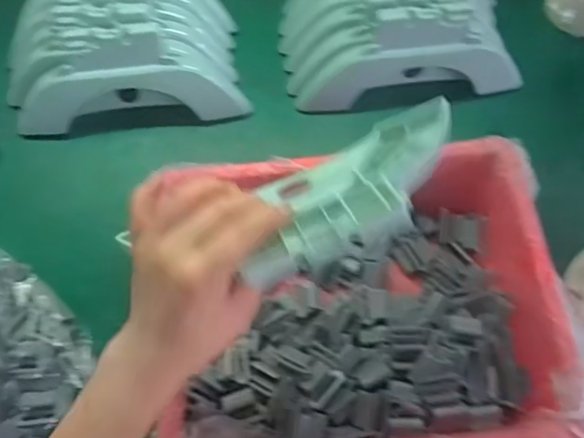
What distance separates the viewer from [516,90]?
630mm

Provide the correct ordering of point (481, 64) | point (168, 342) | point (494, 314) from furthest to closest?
point (481, 64) → point (494, 314) → point (168, 342)

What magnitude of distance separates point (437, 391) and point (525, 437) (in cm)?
7.3

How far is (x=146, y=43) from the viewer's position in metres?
0.530

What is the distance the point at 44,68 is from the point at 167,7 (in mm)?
146

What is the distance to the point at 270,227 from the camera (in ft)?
1.015

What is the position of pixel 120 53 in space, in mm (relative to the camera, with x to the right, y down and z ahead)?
(-174, -168, 536)

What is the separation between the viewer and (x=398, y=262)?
0.556 meters

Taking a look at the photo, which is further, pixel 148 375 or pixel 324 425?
pixel 324 425

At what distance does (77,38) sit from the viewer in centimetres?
52.4

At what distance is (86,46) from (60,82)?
5.7 centimetres

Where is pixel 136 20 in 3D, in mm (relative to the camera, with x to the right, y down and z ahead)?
(-156, -199, 529)

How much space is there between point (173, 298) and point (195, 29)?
399mm

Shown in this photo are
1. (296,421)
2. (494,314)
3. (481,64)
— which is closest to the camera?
(296,421)

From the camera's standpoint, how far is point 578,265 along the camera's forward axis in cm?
56.0

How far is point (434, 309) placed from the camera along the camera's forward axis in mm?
522

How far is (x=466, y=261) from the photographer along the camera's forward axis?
55.4 cm

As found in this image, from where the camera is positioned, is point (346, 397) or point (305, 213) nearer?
point (305, 213)

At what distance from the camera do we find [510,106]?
63.2 cm

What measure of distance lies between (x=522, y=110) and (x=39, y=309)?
56.0 centimetres

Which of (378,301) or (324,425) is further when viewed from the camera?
(378,301)

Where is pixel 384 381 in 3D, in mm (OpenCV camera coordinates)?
(80, 141, 492)

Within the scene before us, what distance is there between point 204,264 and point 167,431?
21.0 cm
